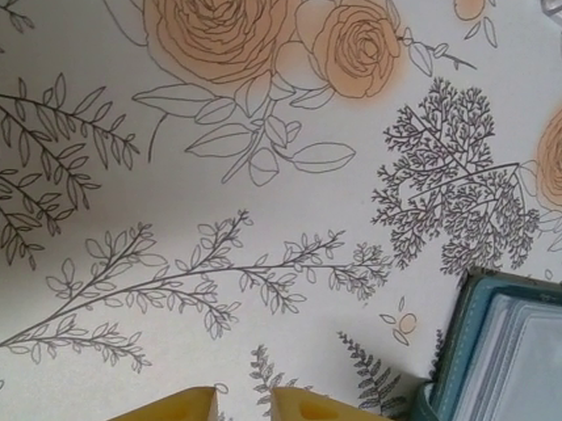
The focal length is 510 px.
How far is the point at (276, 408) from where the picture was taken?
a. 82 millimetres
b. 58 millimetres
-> a
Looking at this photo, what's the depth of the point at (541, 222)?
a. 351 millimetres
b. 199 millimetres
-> b
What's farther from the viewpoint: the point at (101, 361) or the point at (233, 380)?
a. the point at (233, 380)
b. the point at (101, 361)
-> a
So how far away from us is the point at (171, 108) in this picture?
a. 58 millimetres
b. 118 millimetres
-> b
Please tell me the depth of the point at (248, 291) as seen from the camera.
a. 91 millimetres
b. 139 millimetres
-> b
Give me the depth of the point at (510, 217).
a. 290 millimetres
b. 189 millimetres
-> b
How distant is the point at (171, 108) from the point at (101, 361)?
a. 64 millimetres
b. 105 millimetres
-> a
